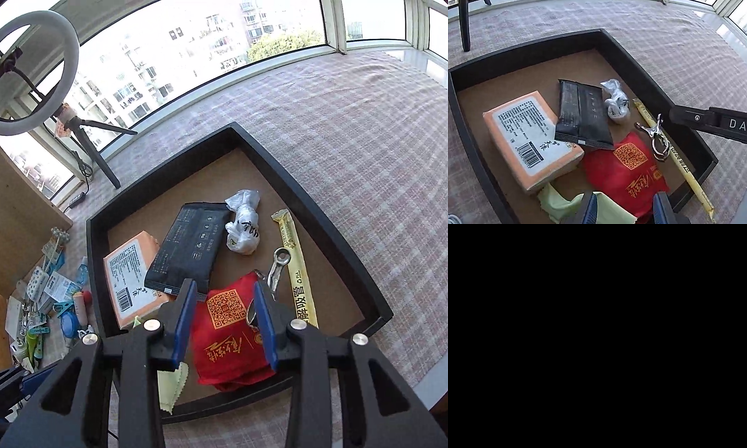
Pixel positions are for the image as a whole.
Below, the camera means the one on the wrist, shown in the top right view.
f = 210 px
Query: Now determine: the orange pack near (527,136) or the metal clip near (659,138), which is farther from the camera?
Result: metal clip
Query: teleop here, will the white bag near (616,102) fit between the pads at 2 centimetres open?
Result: no
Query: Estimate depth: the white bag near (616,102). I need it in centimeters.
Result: 33.8
